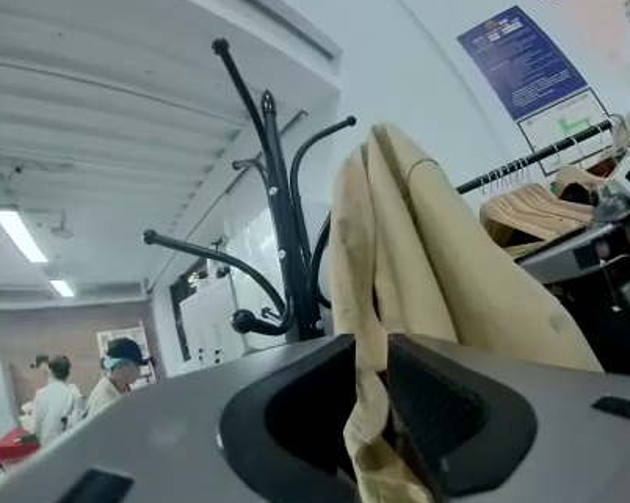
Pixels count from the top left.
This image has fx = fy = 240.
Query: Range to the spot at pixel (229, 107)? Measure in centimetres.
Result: 135.0cm
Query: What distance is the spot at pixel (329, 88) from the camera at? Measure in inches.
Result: 41.4in
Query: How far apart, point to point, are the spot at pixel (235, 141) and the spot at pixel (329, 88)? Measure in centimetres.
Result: 88.7cm
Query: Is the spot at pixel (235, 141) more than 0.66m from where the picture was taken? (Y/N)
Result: Y
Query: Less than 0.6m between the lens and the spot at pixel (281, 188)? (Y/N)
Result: Y
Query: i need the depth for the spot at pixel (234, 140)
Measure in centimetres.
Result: 165.3cm
